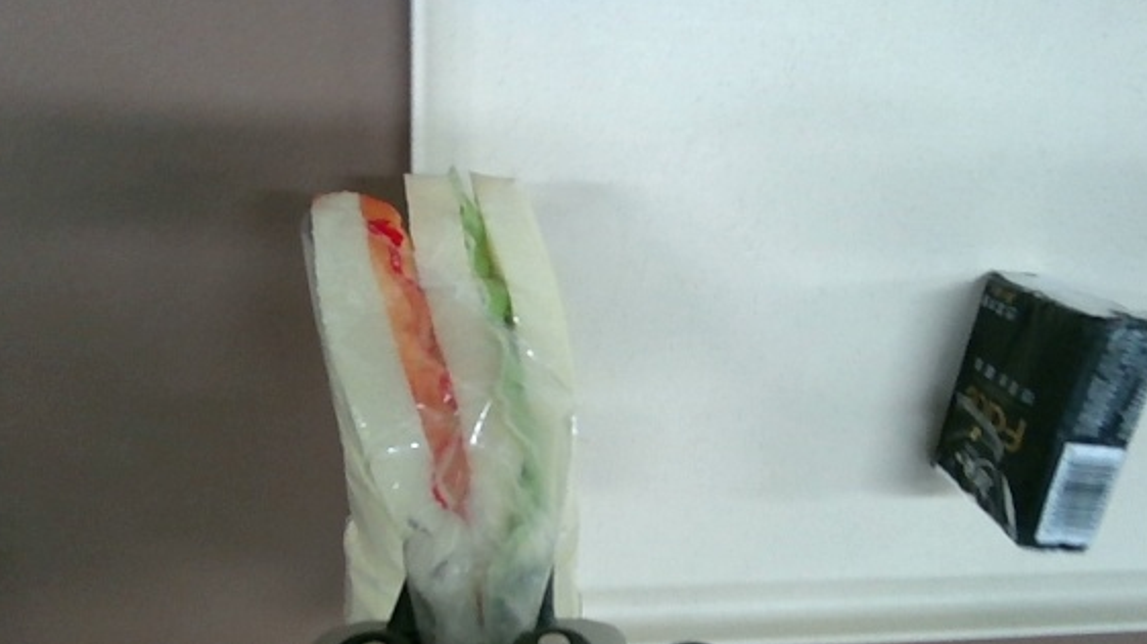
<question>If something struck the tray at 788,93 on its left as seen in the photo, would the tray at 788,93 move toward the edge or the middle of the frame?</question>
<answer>the edge</answer>
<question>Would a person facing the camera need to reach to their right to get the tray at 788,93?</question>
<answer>no</answer>
